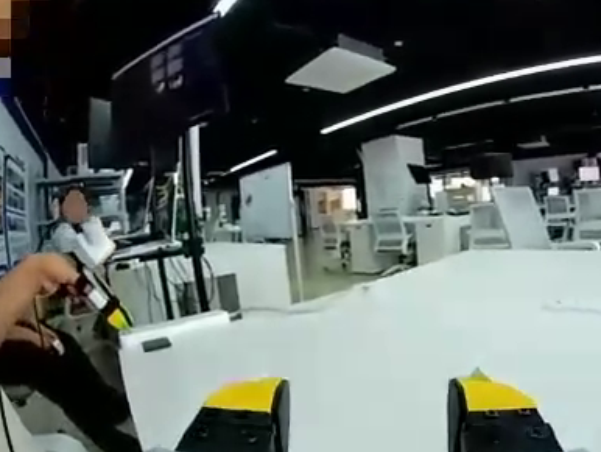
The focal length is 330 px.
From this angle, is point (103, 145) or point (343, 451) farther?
point (103, 145)

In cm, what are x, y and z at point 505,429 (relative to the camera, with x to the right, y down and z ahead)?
(4.9, 5.3, 5.9)

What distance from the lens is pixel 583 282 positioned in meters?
0.485

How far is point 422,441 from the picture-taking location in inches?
8.14

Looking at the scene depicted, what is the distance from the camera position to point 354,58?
3.013m

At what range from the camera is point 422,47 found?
3.120 meters

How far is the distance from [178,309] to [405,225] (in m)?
2.992

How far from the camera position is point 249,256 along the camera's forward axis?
6.984 feet

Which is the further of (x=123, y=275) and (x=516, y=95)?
(x=516, y=95)

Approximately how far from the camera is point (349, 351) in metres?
0.421

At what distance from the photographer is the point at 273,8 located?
246.9cm

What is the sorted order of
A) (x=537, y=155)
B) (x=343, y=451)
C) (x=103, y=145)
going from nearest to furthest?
(x=343, y=451)
(x=103, y=145)
(x=537, y=155)

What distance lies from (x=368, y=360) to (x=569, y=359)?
25.0cm

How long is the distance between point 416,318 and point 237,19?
3054 millimetres

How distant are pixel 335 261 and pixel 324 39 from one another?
3.362 meters

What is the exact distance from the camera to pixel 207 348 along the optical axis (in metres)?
0.479

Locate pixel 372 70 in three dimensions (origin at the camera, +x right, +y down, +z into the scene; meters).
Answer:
(0.739, -1.737, 3.310)
